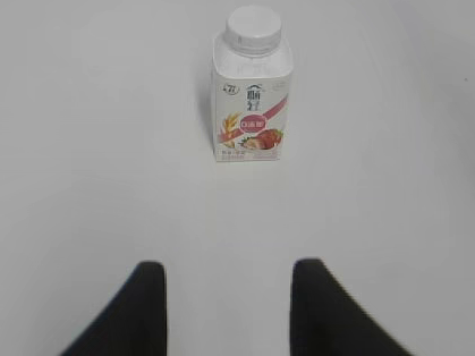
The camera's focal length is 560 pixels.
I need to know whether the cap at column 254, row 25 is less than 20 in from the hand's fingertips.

Yes.

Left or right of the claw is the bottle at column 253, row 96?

Easy: right.

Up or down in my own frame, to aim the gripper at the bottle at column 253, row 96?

Shift down.

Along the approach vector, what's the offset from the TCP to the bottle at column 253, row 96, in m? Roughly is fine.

Around 0.27 m forward.

